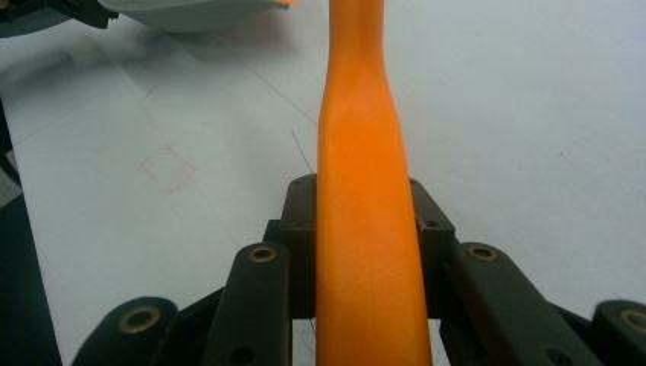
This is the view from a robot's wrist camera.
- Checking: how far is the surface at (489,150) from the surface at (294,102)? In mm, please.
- Straight line: 139 mm.
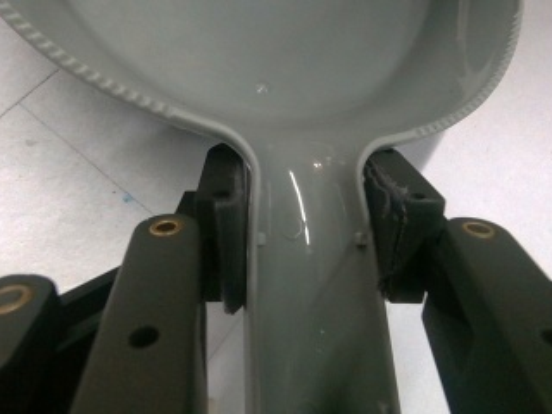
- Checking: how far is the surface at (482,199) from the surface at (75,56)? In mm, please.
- Straight line: 148 mm.
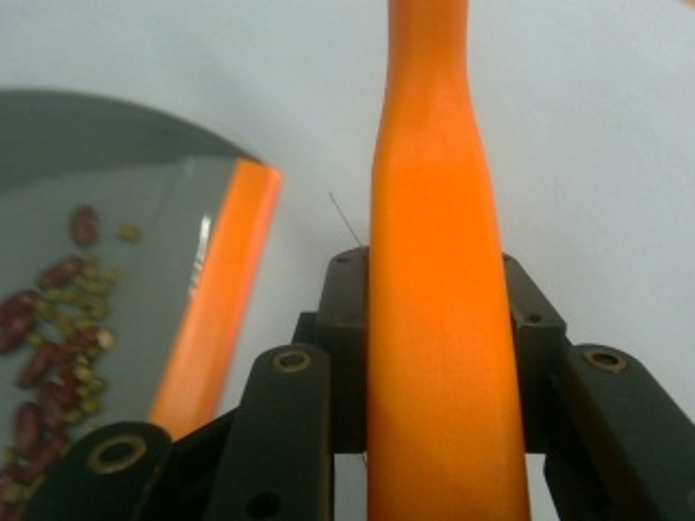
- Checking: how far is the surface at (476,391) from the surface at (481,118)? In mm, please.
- Straight line: 154 mm.
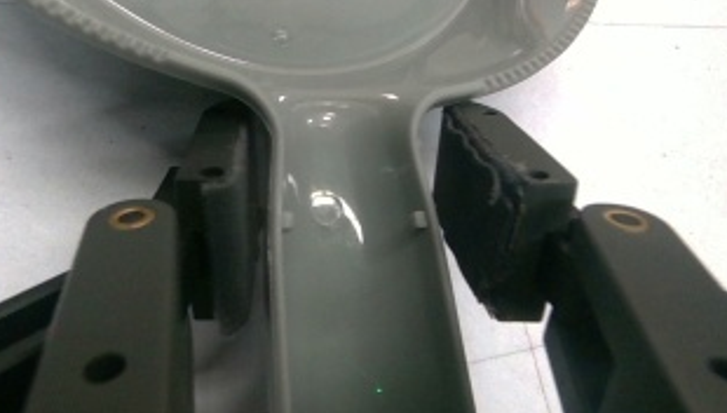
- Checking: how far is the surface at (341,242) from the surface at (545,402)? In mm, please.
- Straight line: 73 mm.
